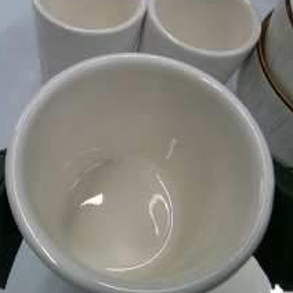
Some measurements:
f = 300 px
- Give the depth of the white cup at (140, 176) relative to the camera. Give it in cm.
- Depth: 11.7 cm.
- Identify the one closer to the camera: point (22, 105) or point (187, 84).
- Looks like point (187, 84).
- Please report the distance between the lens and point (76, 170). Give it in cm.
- Approximately 10.8 cm.
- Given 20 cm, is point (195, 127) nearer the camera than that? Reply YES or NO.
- YES
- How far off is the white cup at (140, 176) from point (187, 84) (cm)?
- My estimate is 4.3 cm.
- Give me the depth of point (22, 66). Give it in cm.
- It's 20.9 cm away.
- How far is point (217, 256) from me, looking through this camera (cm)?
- It's 7.4 cm away.
